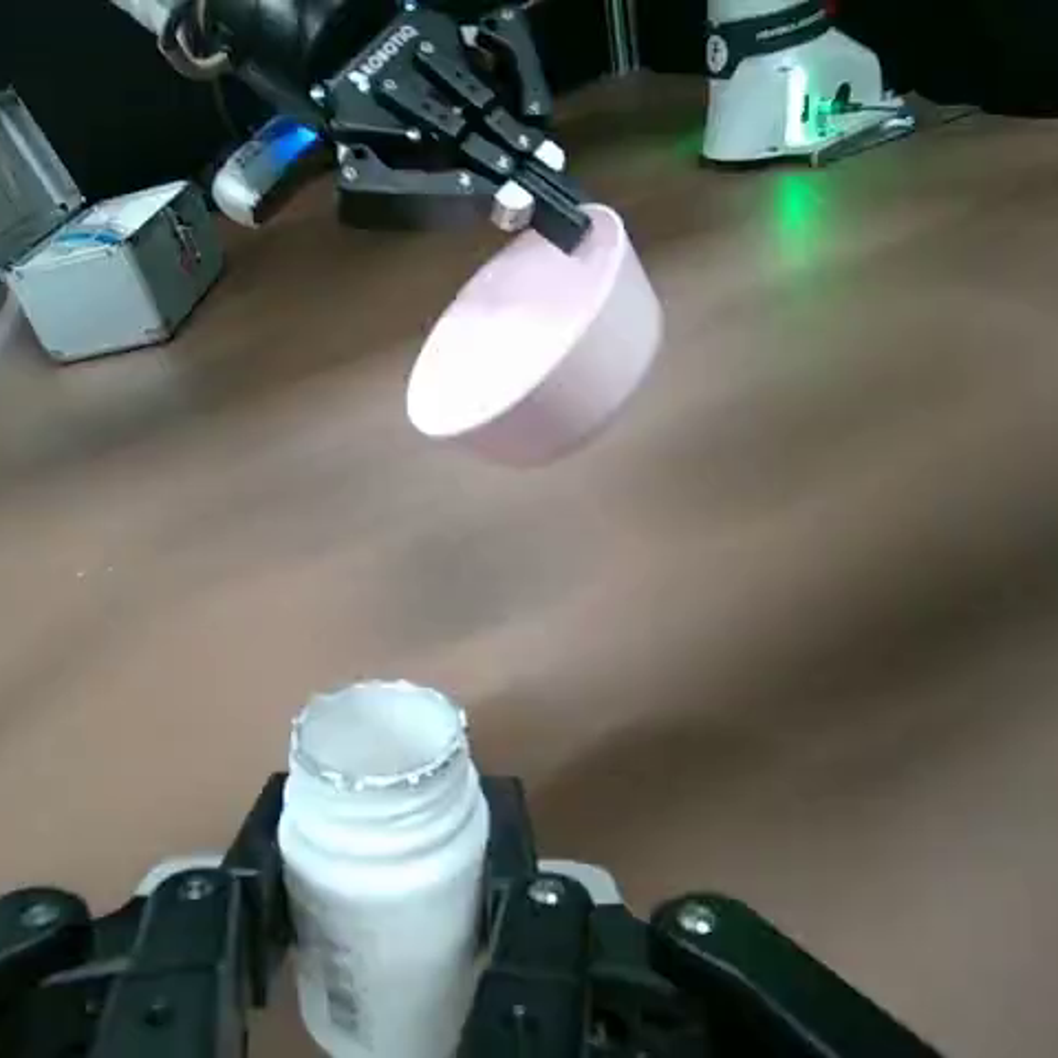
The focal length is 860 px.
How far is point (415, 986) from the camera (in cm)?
12.8
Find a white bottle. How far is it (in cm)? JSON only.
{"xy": [382, 836], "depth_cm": 11.9}
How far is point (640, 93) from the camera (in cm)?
137.2
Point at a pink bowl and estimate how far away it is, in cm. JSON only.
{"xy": [514, 395], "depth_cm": 34.8}
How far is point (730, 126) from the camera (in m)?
0.960
